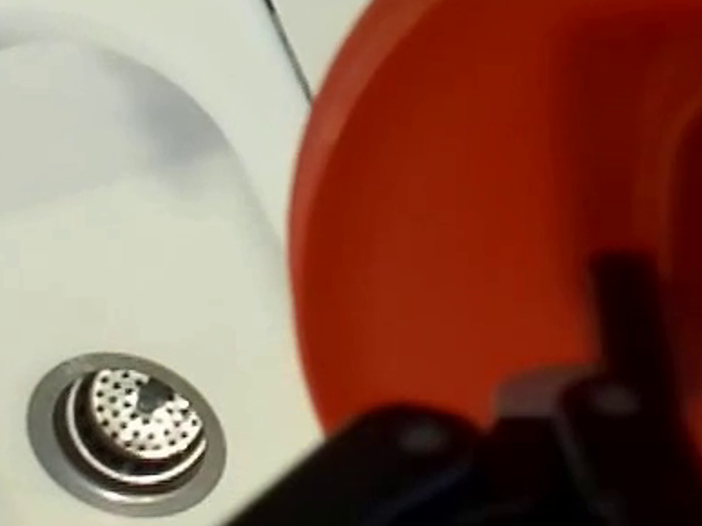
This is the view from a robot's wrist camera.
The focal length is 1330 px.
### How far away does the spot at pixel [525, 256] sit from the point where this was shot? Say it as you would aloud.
one hundred fifty-nine millimetres

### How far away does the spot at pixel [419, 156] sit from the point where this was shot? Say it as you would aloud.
one hundred fifty-four millimetres

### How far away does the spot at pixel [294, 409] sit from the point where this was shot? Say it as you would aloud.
seven hundred fifty millimetres

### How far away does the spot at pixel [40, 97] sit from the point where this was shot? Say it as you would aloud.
six hundred sixty-seven millimetres

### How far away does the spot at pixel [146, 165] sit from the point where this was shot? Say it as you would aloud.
six hundred eighty-one millimetres

